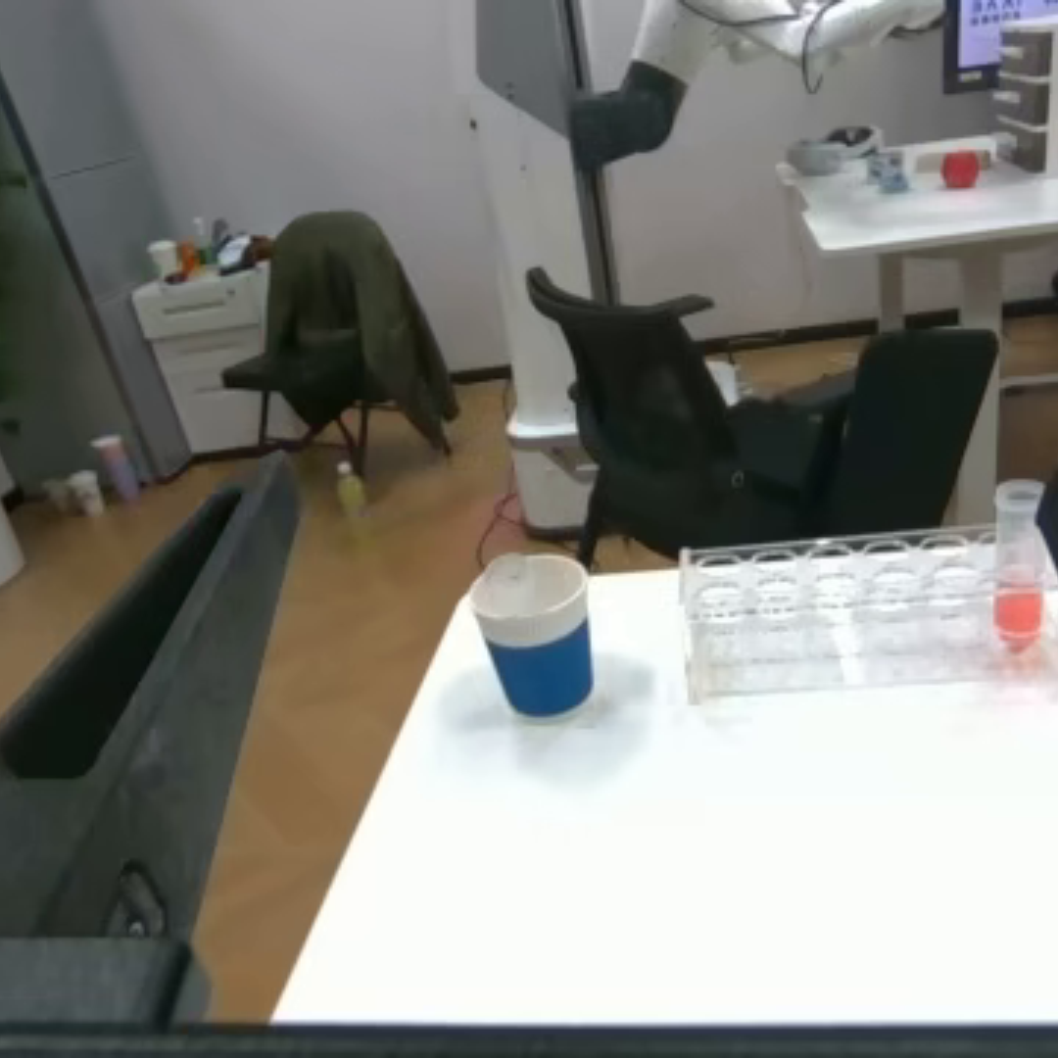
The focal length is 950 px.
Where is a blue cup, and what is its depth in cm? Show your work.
Position in the image: (530, 589)
Edges: (527, 558), (536, 719)
Span in the image = sqrt((536 - 527)^2 + (719 - 558)^2) = 161 px
Physical span: about 10.6 cm
Distance from the camera = focal length * physical span / span in the image = 950 * 10.6 / 161 = 62.5 cm
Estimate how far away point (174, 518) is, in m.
2.919
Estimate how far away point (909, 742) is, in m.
0.557
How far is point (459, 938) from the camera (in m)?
0.483
